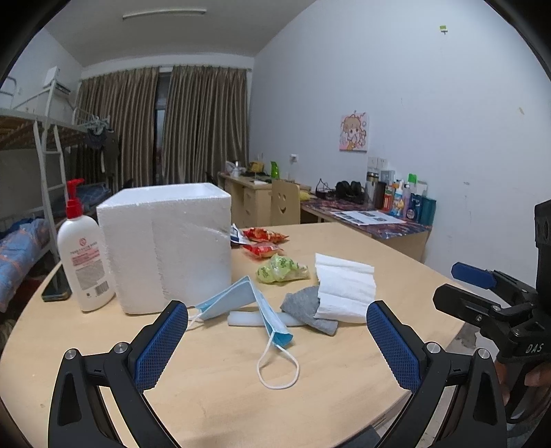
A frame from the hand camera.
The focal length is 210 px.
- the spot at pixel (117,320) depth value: 22.2 centimetres
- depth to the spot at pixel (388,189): 109.2 centimetres
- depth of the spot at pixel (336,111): 146.8 centimetres
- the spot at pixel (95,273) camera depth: 22.4 centimetres
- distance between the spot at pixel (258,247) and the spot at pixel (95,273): 31.4 centimetres
